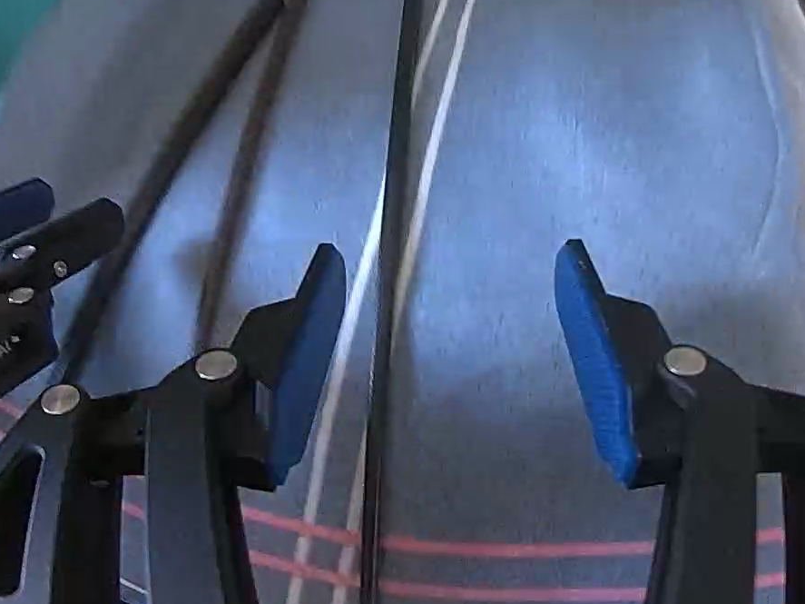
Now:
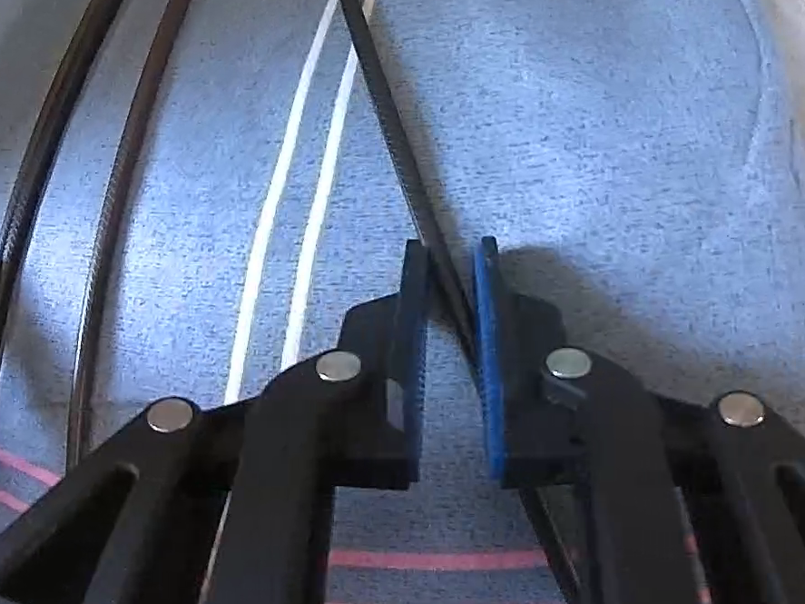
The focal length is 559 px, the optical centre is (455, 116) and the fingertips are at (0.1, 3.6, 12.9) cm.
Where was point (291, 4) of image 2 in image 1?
[382, 73]
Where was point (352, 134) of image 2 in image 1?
[435, 200]
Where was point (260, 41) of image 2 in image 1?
[353, 108]
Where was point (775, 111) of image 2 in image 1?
[785, 201]
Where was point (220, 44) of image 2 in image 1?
[317, 108]
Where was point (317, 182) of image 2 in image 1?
[406, 242]
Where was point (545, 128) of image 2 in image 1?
[596, 209]
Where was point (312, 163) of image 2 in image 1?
[402, 225]
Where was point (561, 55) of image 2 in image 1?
[612, 145]
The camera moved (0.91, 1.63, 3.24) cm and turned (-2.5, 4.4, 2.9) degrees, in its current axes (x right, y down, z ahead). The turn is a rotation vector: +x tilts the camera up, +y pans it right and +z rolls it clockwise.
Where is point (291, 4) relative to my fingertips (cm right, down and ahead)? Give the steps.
Match in image 1: (382, 73)
Lens distortion: too large to triangulate
Estimated depth: about 18.4 cm
Right of the camera: about -5.6 cm
Down from the camera: about -3.9 cm
From the fingertips = (right, down, depth) - fingertips = (-5.6, -3.9, 18.4) - (0.1, 3.6, 12.9) = (-5.7, -7.5, 5.5) cm
If I closed now, would that point be between the fingertips? no
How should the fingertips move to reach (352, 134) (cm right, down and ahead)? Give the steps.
Match in image 1: (435, 200)
Lens distortion: small
With the camera's turn undone = (435, 200) rotated by (2.5, -4.4, -2.9) degrees = (396, 178)
Parallax in x = 396 - 352 = 44 px
Pixels from centre = 396 - 455 = -59 px
Depth = (focal length * move right - pixels from centre * move ahead) / parallax = (559 * 0.91 - (-59) * 3.24) / 44 = (508.69 - (-191.16)) / 44 = 699.85 / 44 = 15.9 cm
Right of the camera = (x - centre x) * depth / focal length = (352 - 455) * 15.9 / 559 = -2.9 cm
Down from the camera = (y - centre y) * depth / focal length = (134 - 116) * 15.9 / 559 = 0.5 cm
From the fingertips = (right, down, depth) - fingertips = (-2.9, 0.5, 15.9) - (0.1, 3.6, 12.9) = (-3.0, -3.1, 3.0) cm
If I closed now, would that point be between the fingertips? no
